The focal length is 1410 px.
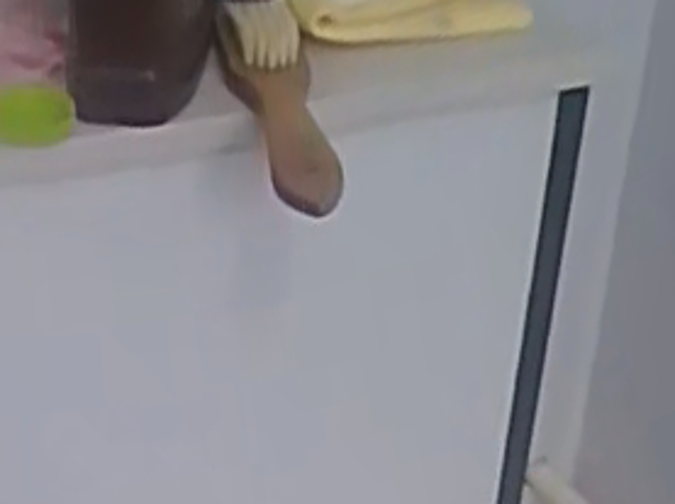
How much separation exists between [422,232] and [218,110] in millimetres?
122

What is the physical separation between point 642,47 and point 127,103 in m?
0.391

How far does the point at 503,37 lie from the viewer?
0.631 meters

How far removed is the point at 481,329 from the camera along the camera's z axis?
27.02 inches

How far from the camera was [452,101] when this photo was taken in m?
0.609

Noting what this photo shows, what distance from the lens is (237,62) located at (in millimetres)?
560

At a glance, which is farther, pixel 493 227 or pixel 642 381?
pixel 642 381

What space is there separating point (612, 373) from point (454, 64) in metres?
0.460

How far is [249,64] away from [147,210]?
72 millimetres

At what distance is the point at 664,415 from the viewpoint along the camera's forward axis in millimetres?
1037

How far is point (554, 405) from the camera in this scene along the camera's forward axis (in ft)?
3.389

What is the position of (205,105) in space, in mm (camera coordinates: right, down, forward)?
(-51, -57, 551)

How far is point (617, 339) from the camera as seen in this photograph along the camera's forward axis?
39.17 inches

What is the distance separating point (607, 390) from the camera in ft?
3.370

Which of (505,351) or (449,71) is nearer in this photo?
(449,71)

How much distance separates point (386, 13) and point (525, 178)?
99 mm

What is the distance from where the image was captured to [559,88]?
63.0 cm

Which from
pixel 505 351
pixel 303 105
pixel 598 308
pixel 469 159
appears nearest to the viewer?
pixel 303 105

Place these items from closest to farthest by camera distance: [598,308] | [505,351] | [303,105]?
[303,105], [505,351], [598,308]

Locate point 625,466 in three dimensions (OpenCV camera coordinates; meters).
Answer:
(0.214, 0.160, 1.062)

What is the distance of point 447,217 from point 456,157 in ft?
0.098

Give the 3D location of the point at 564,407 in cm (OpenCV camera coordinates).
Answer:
(16.5, 11.4, 103.5)

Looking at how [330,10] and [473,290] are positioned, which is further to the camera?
[473,290]
